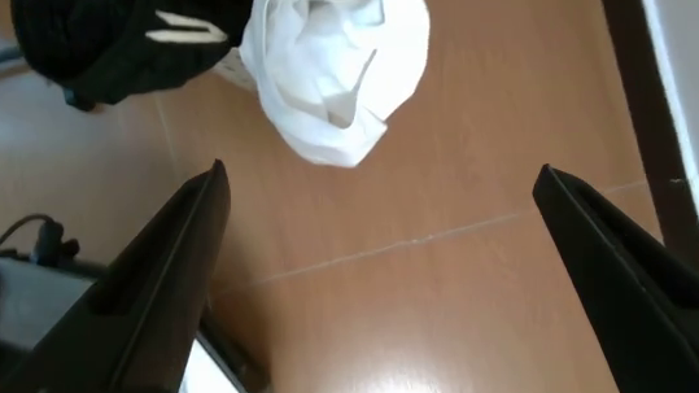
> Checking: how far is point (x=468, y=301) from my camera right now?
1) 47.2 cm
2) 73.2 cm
2) 73.2 cm
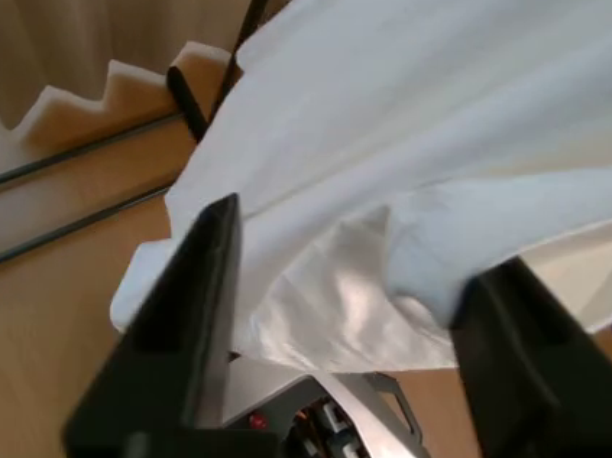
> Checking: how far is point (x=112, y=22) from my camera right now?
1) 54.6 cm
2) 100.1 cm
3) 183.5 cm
2) 100.1 cm
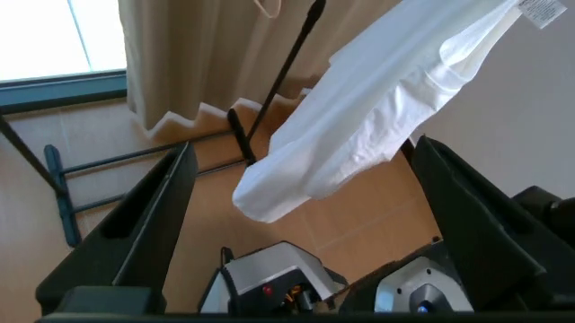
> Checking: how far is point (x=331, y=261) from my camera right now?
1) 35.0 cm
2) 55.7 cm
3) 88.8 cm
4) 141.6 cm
4) 141.6 cm
